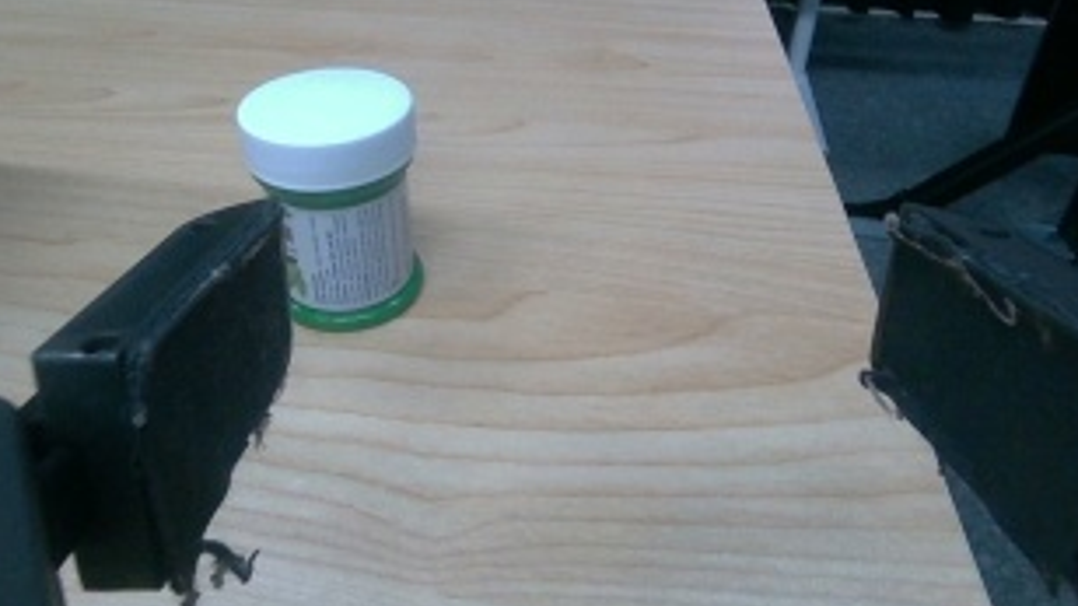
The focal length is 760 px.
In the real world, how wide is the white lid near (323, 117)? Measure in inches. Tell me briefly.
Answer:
It measures about 1.4 inches.
